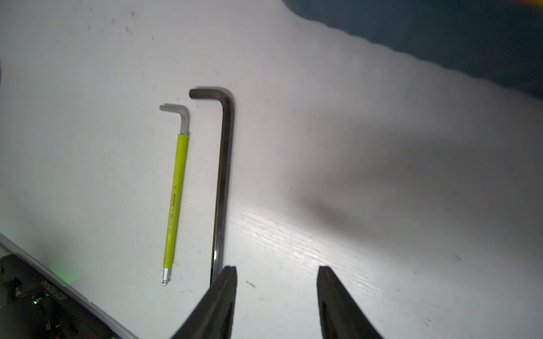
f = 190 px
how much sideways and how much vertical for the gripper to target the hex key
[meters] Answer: left: 0.050m, up: 0.069m
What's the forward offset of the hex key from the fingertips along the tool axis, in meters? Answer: 0.114m
